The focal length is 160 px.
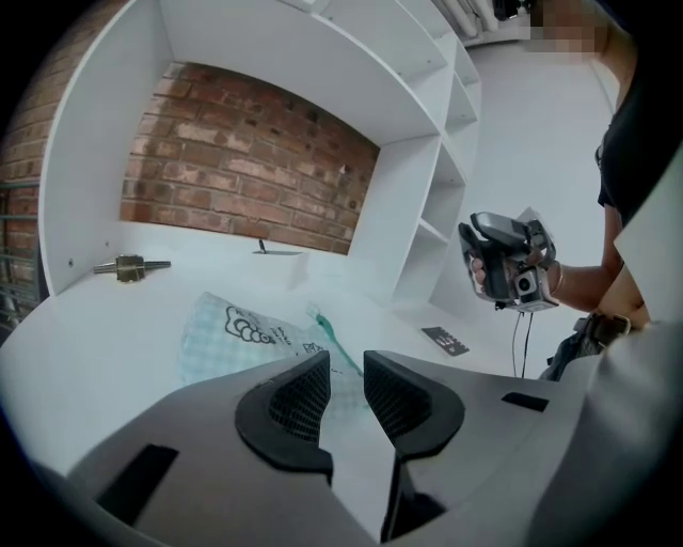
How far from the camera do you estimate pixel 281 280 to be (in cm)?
34.0

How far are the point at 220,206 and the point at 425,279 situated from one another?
750 mm

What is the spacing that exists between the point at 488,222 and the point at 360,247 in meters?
0.410

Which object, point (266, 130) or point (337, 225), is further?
point (337, 225)

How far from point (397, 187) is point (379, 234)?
5.91 inches

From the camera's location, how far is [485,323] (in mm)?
564

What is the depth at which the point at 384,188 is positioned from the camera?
464 millimetres

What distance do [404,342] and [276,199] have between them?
519mm

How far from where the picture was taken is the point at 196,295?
0.219 meters

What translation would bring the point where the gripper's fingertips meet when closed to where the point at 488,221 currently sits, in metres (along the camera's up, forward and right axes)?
(0.112, 0.034, 0.153)

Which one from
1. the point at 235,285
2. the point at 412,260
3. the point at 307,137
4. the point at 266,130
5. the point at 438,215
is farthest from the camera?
the point at 412,260

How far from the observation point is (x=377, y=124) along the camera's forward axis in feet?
1.217

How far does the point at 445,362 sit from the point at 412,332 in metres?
0.096

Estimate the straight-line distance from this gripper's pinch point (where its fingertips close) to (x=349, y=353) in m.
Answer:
0.128

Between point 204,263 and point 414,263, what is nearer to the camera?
point 204,263

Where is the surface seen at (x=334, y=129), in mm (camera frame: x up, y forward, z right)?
(502, 453, -40)

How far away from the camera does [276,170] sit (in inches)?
16.48

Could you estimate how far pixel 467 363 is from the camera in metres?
0.257

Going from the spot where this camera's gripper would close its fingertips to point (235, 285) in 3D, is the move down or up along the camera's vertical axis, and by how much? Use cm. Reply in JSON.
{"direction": "up", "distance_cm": 2.8}

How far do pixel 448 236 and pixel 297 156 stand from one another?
604 millimetres

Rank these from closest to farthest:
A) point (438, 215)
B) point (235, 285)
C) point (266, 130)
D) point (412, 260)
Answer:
point (235, 285), point (266, 130), point (438, 215), point (412, 260)

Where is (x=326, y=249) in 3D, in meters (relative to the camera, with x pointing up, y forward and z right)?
(0.096, 0.632, -0.079)

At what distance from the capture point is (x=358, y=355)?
222 mm

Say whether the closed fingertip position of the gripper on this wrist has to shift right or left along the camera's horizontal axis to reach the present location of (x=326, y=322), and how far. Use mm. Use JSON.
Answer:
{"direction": "left", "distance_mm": 43}

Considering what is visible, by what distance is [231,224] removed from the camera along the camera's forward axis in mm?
405

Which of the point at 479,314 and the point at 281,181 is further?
the point at 479,314

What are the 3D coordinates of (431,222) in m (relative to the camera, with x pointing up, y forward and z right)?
(0.209, 0.603, 0.352)
